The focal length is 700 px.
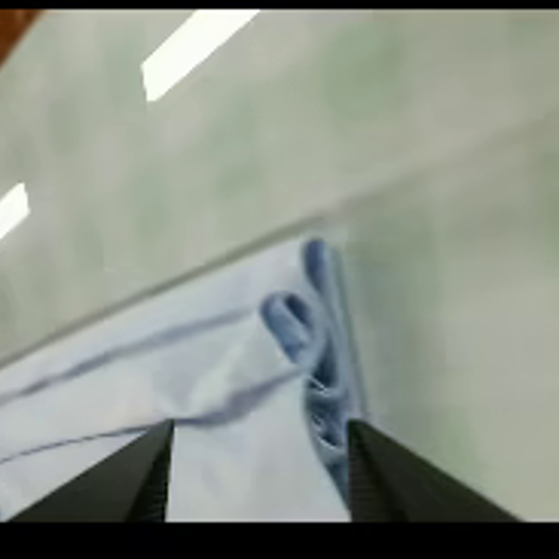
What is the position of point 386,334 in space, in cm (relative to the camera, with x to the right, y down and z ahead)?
(4.3, 2.2, 28.6)

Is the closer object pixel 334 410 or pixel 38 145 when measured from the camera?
pixel 334 410

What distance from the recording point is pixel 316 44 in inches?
11.37

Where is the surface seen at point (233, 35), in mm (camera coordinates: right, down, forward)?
(-21, -111, 322)

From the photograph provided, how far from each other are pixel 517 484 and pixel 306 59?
18.5 centimetres

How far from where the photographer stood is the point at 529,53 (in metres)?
0.228

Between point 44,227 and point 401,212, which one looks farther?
point 44,227

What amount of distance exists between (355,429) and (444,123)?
0.401ft

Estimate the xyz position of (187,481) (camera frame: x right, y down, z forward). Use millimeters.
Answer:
(-54, 120, 410)

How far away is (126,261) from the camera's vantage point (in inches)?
16.48

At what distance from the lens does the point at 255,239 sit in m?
0.334

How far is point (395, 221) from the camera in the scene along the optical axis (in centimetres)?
27.4

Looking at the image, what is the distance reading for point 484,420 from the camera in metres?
0.260

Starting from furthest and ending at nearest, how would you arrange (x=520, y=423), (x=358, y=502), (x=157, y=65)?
1. (x=157, y=65)
2. (x=520, y=423)
3. (x=358, y=502)

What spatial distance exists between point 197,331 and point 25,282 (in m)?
0.210

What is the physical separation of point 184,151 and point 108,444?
222mm

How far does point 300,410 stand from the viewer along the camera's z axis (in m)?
0.330

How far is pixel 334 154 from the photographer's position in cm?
29.1

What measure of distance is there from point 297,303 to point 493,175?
111 mm

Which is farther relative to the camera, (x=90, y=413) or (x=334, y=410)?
(x=90, y=413)

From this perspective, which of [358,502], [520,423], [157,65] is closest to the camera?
[358,502]

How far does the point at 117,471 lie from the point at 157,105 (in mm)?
259

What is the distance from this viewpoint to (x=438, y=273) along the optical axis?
0.264 m
